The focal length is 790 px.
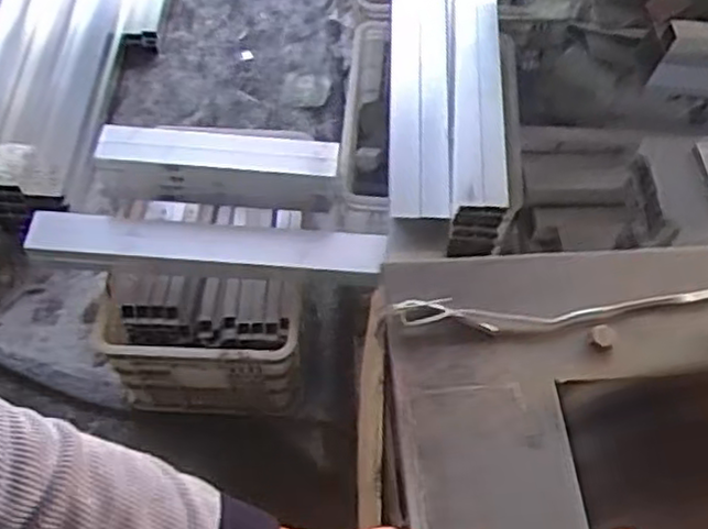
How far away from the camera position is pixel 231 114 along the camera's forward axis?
6.210 ft

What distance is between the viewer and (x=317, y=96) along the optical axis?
6.274 ft

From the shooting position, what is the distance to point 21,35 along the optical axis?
2.360 m

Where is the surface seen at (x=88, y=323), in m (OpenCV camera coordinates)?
(-0.533, 0.119, 1.608)

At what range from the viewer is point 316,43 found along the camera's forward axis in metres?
2.022

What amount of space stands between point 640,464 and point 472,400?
0.160 metres

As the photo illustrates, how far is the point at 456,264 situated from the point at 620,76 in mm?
1357

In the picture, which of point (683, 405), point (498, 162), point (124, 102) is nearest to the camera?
point (683, 405)

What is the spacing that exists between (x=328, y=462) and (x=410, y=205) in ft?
1.695

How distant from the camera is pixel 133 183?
144.6cm

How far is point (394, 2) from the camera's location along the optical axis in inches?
69.93

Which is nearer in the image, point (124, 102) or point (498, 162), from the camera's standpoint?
point (498, 162)

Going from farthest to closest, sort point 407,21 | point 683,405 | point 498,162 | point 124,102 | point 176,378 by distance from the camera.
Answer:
point 124,102 → point 407,21 → point 176,378 → point 498,162 → point 683,405

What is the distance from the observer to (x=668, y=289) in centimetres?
82.1

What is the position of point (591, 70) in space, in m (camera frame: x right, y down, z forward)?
(0.605, -0.493, 1.986)

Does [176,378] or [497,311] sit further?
[176,378]

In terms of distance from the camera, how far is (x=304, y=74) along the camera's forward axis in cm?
194.9

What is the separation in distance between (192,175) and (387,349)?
744mm

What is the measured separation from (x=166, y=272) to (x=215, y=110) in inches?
24.93

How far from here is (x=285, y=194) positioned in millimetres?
1429

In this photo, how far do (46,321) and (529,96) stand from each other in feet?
3.968

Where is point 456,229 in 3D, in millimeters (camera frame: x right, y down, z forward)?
(171, -59, 1314)

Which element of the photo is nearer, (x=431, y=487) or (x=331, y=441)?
(x=431, y=487)
